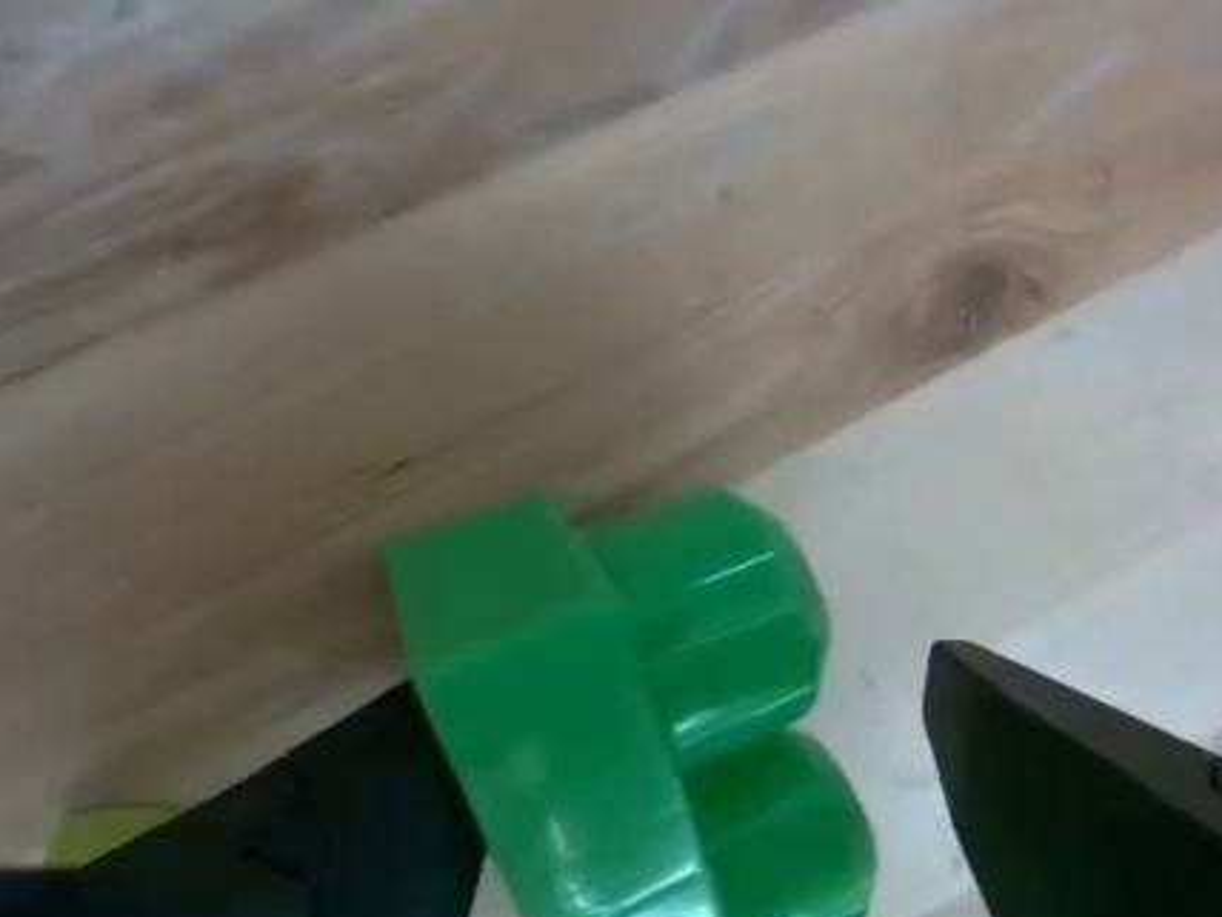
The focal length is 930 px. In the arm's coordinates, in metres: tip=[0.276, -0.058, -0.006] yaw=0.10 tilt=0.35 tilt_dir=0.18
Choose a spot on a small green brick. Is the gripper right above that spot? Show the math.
Small green brick: pixel (632, 749)
Going straight down, the gripper lands at: (728, 684)
Error right in the picture ≈ -0.022 m
Error up in the picture ≈ 0.012 m (measured parallel to the ground, though from here the point appears below the landing spot)
Picture right, in the arm's axes = (cos(yaw), sin(yaw)) = (cos(0.10), sin(0.10)) = (0.995, 0.100)
Picture up, in the arm's axes = (-sin(yaw), cos(yaw)) = (-0.100, 0.995)
Move = error right × picture right + error up × picture up = -0.022 × (0.995, 0.100) + 0.012 × (-0.100, 0.995) = (-0.023, 0.010) m
Target = tip + move = (0.276, -0.058) + (-0.023, 0.010) = (0.253, -0.048) m
Length of the move = √((-0.023)² + 0.010²) = 0.025 m
Lined up (within 0.02 m)? 0.025 ≥ 0.02, so no
